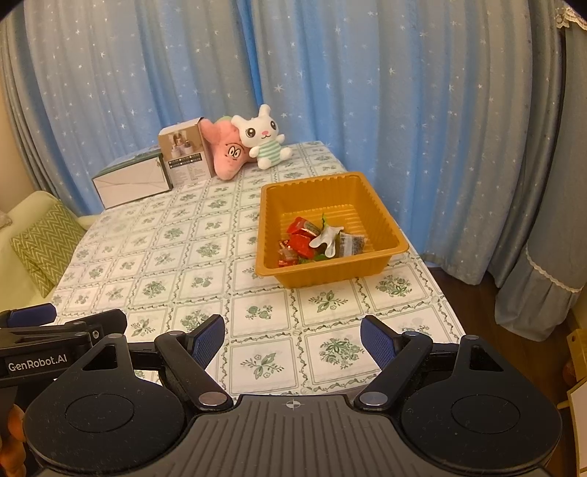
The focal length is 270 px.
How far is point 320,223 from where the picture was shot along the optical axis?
1.779 feet

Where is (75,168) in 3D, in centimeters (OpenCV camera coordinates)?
(-122.8, -48.5, 114.2)

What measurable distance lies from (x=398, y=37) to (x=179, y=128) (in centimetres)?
77.8

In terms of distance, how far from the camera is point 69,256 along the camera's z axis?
1090 mm

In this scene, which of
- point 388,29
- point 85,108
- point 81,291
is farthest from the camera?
point 85,108

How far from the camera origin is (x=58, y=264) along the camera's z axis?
40.35 inches

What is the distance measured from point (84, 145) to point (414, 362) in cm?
162.8

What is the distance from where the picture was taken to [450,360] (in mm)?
79

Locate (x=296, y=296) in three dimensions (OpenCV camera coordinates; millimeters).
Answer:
(7, 63, 408)

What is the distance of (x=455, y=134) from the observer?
2.896 feet

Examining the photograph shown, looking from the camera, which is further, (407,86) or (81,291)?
(407,86)

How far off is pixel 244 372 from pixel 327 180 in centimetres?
40.6

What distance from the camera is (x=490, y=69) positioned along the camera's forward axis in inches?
25.43

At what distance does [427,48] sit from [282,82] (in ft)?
1.79

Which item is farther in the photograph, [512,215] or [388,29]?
[512,215]

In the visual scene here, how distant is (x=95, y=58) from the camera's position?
0.74 meters

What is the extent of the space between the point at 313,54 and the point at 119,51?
0.80 metres

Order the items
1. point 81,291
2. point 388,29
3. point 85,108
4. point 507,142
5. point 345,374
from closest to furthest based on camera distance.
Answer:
point 345,374, point 81,291, point 388,29, point 507,142, point 85,108

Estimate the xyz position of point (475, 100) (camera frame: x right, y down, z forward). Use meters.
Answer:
(0.711, -0.598, 0.767)

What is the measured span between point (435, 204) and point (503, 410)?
4.210ft

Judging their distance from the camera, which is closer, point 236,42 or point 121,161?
point 236,42

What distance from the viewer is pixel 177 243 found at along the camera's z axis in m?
0.56

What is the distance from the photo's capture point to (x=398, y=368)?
6.9 centimetres
